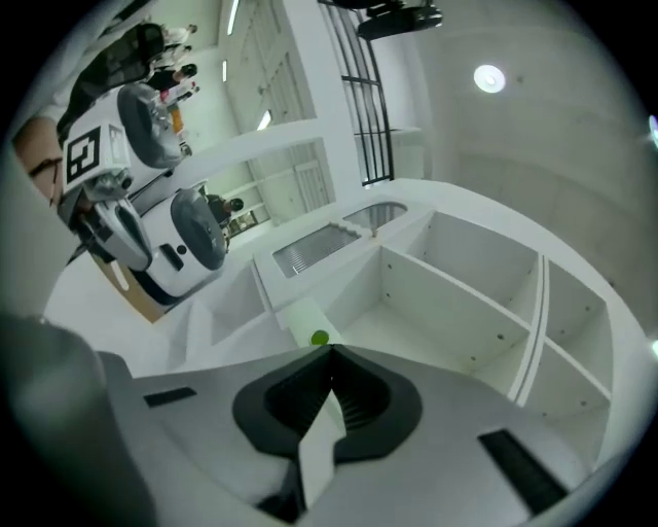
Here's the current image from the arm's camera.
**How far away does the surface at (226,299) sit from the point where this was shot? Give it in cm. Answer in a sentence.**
In this image, the depth of the surface at (226,299) is roughly 50.5 cm.

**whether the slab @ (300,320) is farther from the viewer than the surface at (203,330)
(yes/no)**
No

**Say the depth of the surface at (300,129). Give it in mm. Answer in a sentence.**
The camera sees the surface at (300,129) at a depth of 1304 mm.

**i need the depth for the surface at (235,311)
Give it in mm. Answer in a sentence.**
Along the camera's viewing axis, the surface at (235,311) is 547 mm out.

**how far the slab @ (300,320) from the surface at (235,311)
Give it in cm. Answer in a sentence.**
distance from the slab @ (300,320) to the surface at (235,311) is roughly 46.4 cm

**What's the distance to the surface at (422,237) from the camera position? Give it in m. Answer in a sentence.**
The z-distance from the camera to the surface at (422,237) is 0.533 m.

